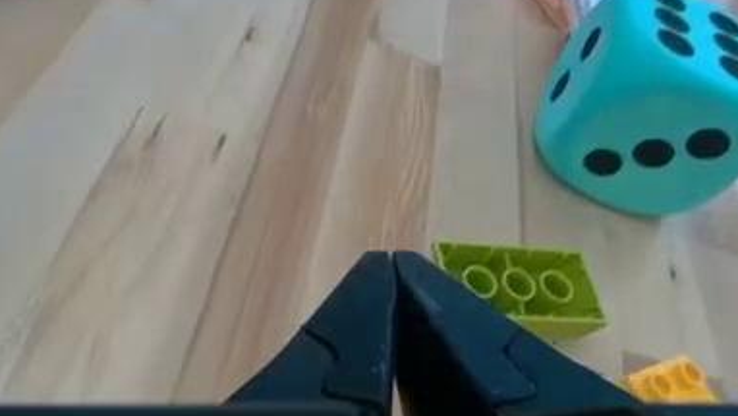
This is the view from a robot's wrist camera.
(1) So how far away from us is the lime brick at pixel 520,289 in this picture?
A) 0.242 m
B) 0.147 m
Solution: A) 0.242 m
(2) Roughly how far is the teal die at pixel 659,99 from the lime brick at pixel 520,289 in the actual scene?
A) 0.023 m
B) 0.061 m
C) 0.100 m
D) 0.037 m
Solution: C) 0.100 m
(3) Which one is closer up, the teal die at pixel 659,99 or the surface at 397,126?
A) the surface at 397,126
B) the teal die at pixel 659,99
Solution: B) the teal die at pixel 659,99
